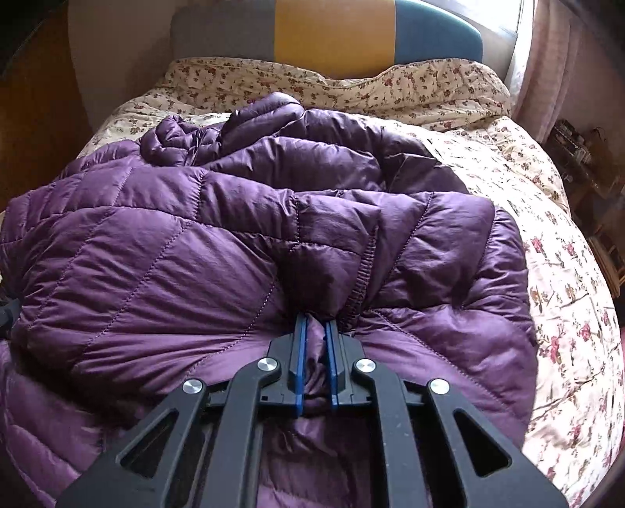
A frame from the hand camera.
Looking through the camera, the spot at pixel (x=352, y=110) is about 59.8 cm away.
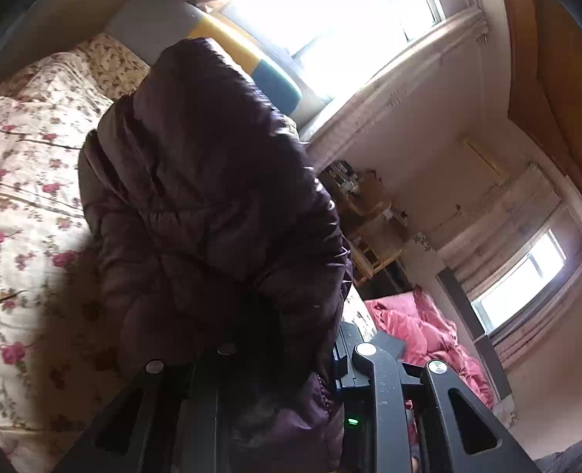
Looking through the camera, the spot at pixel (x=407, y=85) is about 128.9 cm away.
